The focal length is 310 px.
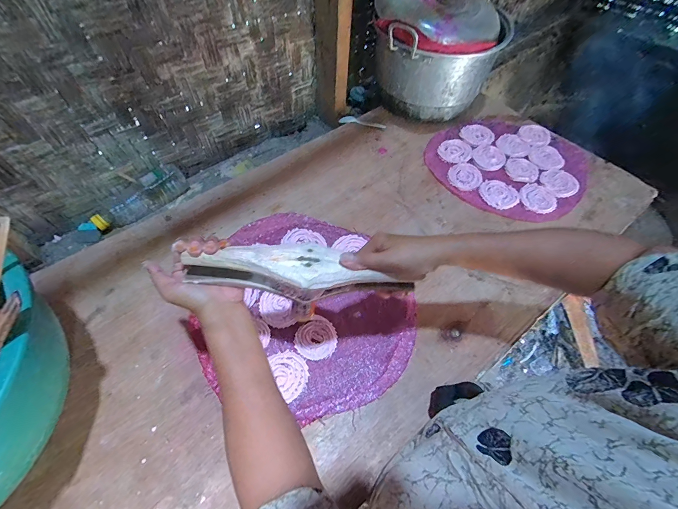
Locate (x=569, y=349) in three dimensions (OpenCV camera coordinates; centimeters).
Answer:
(106.9, 44.1, 143.7)

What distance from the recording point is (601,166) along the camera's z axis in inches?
28.42

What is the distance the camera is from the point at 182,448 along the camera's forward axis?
442 mm

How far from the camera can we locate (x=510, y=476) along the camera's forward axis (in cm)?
24.3

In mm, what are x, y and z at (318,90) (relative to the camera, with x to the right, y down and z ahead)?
(-59, -483, 911)

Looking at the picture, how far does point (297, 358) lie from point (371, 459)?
0.176 m

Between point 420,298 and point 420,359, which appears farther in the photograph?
point 420,298

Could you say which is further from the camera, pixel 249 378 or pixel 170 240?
pixel 170 240

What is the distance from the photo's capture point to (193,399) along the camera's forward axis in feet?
1.557

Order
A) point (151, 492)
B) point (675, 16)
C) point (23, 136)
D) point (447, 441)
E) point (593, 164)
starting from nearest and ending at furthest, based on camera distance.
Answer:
point (447, 441) < point (151, 492) < point (23, 136) < point (593, 164) < point (675, 16)

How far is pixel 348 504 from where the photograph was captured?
40.6 cm

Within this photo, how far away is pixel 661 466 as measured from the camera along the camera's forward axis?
194 millimetres

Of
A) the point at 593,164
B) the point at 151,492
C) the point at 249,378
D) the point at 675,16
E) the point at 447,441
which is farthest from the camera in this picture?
the point at 675,16

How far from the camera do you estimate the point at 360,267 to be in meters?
0.370

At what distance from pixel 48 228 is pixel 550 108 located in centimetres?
212.7

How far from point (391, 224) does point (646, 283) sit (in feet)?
1.365

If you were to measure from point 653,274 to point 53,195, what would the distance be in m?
1.020

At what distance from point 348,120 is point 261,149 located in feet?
0.874

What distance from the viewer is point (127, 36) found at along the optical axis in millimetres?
581

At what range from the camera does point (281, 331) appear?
0.524 m

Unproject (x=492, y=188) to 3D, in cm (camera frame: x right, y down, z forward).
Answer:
(34.6, -14.9, 69.7)

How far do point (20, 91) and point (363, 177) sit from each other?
662 mm

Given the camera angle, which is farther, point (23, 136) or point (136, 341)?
point (23, 136)
